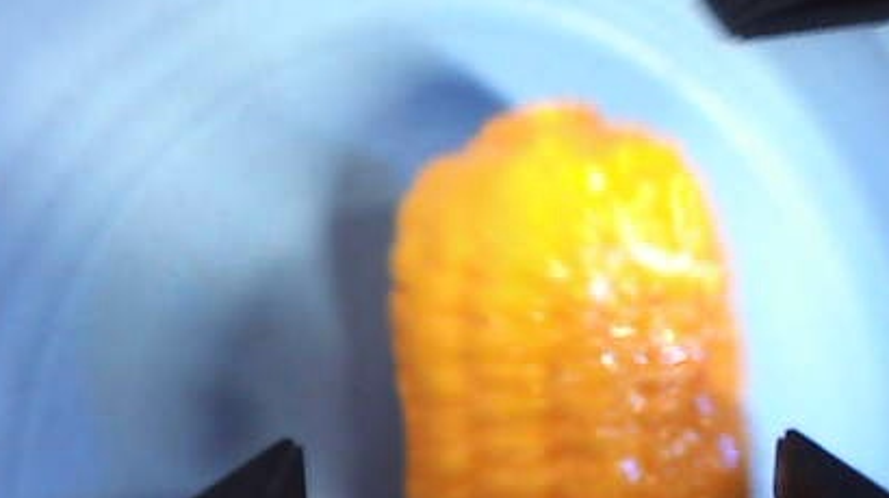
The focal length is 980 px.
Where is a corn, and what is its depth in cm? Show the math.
Location: (562, 321)
Edge pixels: (407, 444), (739, 415)
Size in pixels = √((739 - 407)² + (444 - 415)²) = 333 px
Real size ≈ 4.6 cm
Distance = focal length · real size / size in pixels = 980 · 4.6 / 333 = 13.5 cm
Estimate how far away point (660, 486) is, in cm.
12.5
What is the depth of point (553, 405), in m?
0.127
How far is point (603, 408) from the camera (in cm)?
12.7
